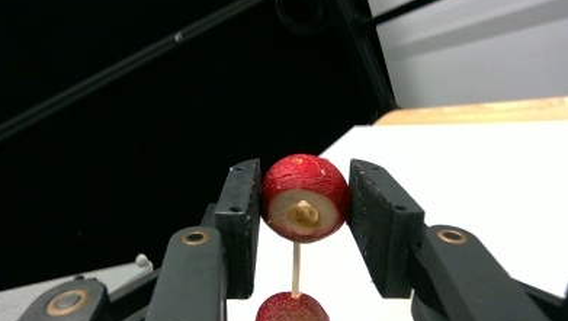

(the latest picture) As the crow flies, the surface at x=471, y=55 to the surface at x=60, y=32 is 161 cm.
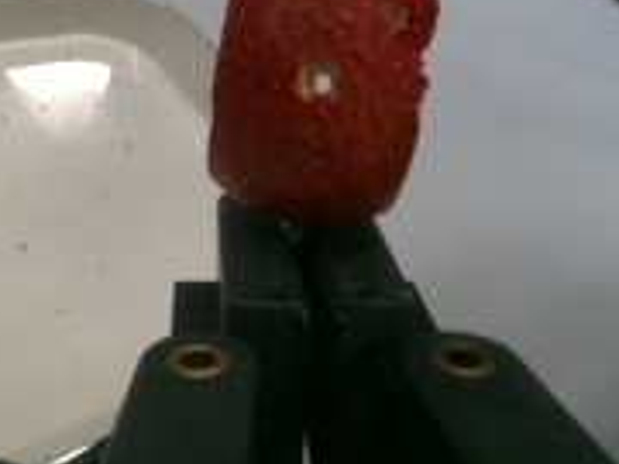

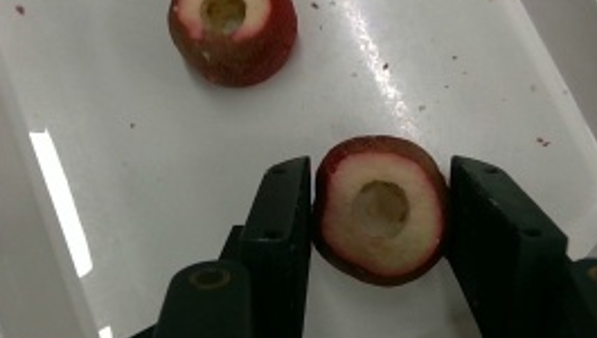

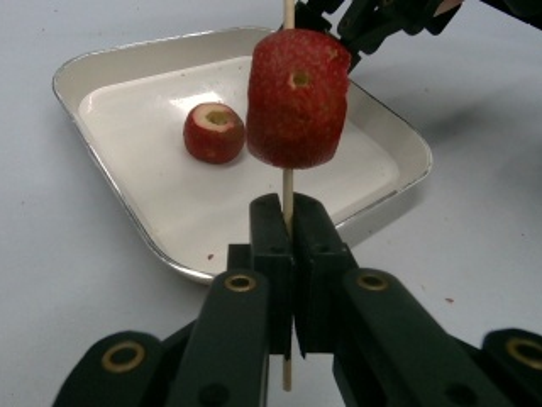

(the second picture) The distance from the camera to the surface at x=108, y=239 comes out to 19 cm.
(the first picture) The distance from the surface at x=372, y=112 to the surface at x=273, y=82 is 51 cm.
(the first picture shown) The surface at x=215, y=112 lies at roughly 126 cm from the camera.
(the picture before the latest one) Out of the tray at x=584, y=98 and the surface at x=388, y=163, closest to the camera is the surface at x=388, y=163.
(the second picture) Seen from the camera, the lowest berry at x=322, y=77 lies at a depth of 8 cm.
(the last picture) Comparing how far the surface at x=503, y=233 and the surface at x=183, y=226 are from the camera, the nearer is the surface at x=183, y=226.
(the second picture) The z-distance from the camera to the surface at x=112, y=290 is 18 cm.
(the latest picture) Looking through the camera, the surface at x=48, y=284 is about 12 cm away.
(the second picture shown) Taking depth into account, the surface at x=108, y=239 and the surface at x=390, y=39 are 13 cm apart.
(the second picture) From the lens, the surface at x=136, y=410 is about 6 cm away.
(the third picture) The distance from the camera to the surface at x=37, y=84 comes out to 14 cm.
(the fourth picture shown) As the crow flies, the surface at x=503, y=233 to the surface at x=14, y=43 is 29 cm.
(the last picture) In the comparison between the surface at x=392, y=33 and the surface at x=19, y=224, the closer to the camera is the surface at x=19, y=224.
